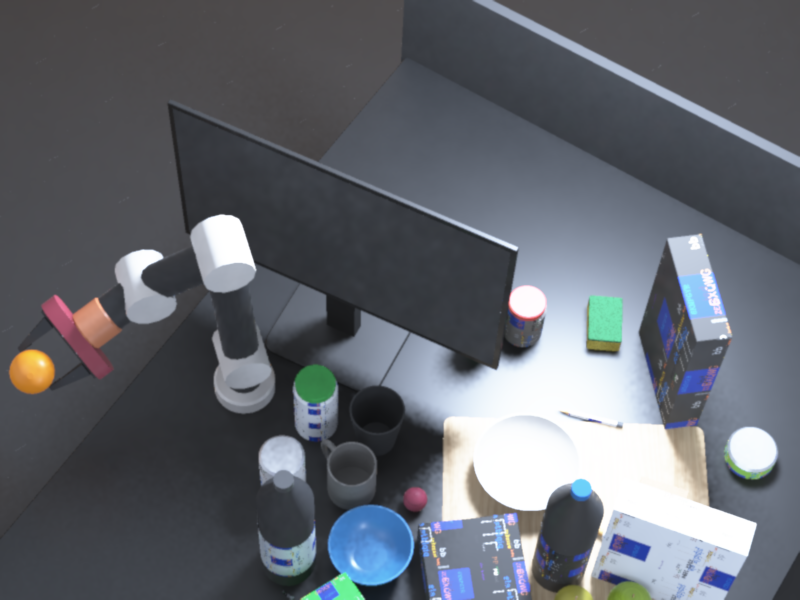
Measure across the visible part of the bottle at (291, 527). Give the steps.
Actual size ≈ 8.5 cm
Edges: (258, 529), (314, 526)
Size in the image = √((314 − 258)² + (529 − 526)²) = 56 px
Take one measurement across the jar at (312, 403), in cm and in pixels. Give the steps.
Actual size ≈ 7.0 cm
Edges: (294, 403), (337, 403)
Size in the image = 337 − 294 = 43 px
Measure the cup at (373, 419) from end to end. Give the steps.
Actual size ≈ 10.1 cm
Edges: (364, 444), (385, 387)
Size in the image = √((385 − 364)² + (444 − 387)²) = 61 px
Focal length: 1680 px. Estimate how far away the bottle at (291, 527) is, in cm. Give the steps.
Distance from the camera = focal length × actual size ÷ size in the image = 1680 × 8.5 ÷ 56 = 255.0 cm
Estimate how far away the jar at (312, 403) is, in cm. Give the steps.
Distance from the camera = focal length × actual size ÷ size in the image = 1680 × 7.0 ÷ 43 = 273.5 cm
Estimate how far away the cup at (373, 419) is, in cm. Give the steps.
Distance from the camera = focal length × actual size ÷ size in the image = 1680 × 10.1 ÷ 61 = 278.2 cm
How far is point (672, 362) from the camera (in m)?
2.772
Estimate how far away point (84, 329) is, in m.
2.601
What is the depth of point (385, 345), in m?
2.933
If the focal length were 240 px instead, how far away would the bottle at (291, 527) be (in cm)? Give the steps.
Distance from the camera = focal length × actual size ÷ size in the image = 240 × 8.5 ÷ 56 = 36.4 cm
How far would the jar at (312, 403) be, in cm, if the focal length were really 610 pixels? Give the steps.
Distance from the camera = focal length × actual size ÷ size in the image = 610 × 7.0 ÷ 43 = 99.3 cm
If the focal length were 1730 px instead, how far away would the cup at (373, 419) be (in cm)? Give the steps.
Distance from the camera = focal length × actual size ÷ size in the image = 1730 × 10.1 ÷ 61 = 286.4 cm
